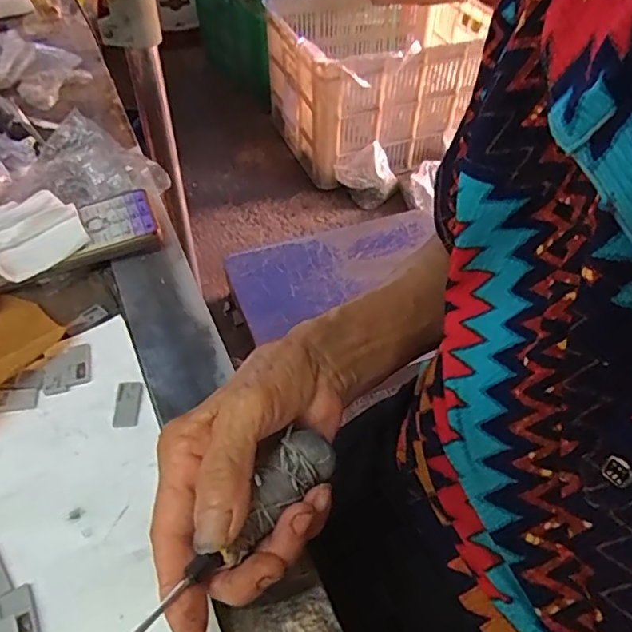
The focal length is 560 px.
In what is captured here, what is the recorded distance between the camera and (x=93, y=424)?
33.5 centimetres

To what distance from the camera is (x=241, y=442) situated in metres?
0.23

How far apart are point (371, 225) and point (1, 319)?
1.04 metres

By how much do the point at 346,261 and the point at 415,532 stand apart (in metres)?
0.85

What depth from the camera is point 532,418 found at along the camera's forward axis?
25.0cm

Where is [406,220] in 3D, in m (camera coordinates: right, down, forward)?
(0.216, -0.229, 1.343)

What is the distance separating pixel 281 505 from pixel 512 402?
11.4cm

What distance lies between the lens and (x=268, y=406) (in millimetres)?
237

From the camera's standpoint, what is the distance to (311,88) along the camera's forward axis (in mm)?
1453

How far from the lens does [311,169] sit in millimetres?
1652

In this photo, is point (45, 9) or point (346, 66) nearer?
point (45, 9)

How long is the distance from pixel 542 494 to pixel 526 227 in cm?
12.4

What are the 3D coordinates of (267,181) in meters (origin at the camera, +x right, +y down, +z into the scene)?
(-0.147, -0.406, 1.705)

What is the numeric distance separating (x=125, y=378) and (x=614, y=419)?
27.1 cm

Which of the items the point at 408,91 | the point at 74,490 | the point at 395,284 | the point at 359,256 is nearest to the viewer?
the point at 74,490

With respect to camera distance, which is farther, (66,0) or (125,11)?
(66,0)

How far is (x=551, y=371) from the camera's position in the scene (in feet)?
0.79

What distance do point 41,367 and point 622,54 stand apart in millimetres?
343

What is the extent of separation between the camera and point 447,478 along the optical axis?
0.973 ft

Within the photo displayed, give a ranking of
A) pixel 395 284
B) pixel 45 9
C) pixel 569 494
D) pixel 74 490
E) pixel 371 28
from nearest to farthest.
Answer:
pixel 569 494, pixel 74 490, pixel 395 284, pixel 45 9, pixel 371 28

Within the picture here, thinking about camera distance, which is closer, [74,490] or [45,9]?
[74,490]

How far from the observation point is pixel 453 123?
163.6cm

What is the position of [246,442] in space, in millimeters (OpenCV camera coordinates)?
(-28, 51, 227)
